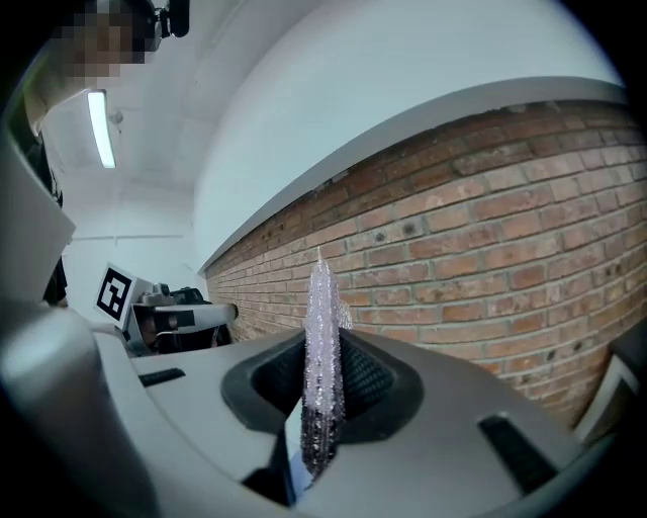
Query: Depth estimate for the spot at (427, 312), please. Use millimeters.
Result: 347 millimeters
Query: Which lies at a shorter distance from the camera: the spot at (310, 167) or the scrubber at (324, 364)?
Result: The scrubber at (324, 364)
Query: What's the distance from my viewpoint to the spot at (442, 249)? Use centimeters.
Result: 32.4 centimeters
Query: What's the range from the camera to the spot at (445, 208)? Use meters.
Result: 0.312 meters
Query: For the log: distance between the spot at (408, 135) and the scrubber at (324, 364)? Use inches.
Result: 18.6 inches
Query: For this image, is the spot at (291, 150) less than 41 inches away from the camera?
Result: Yes
